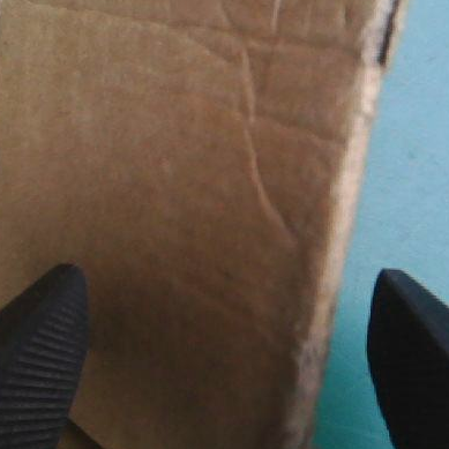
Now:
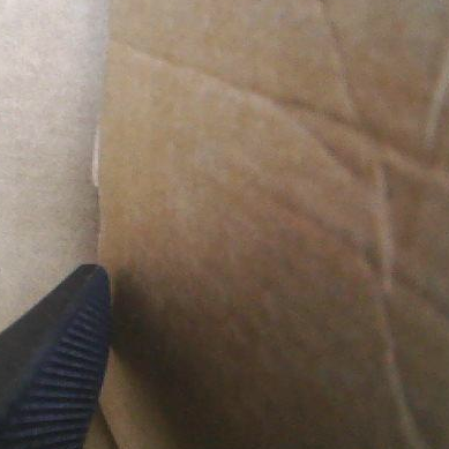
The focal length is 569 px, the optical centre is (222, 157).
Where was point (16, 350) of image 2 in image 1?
on the gripper
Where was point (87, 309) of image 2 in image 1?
on the gripper
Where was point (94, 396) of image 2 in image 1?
on the gripper
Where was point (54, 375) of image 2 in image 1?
on the gripper
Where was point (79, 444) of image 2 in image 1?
on the gripper
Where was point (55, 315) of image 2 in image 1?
on the gripper
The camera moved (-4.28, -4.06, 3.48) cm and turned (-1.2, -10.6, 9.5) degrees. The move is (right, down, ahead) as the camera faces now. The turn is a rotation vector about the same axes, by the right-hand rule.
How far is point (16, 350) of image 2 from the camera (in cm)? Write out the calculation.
In image 1: it moves with the camera, so can't triangulate
Depth ≈ 8.4 cm
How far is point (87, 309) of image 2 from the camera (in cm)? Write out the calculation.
In image 1: it moves with the camera, so can't triangulate
Depth ≈ 10.2 cm
